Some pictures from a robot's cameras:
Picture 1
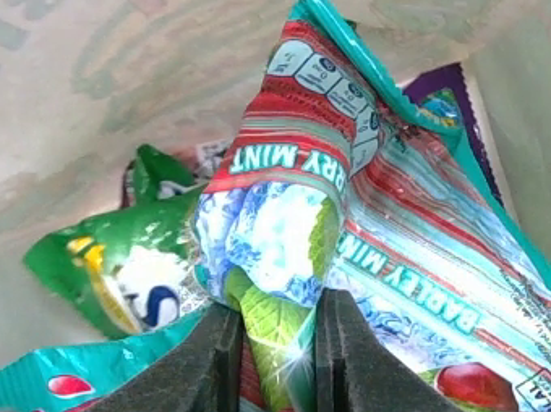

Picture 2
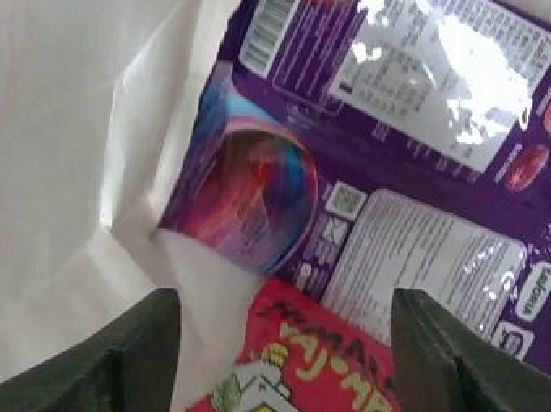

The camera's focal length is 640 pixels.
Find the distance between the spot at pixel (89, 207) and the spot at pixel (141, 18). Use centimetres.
8.9 cm
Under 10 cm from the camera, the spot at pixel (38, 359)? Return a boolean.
false
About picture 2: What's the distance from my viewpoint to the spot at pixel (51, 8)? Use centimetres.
29.6 cm
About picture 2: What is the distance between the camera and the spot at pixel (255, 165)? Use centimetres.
26.6 cm
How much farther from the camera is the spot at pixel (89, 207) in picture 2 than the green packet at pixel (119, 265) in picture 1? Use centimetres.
5.8 cm
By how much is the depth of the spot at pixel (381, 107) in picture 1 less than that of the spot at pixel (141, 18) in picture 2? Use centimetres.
13.6 cm
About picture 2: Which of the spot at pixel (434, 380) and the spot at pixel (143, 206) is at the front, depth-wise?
the spot at pixel (434, 380)
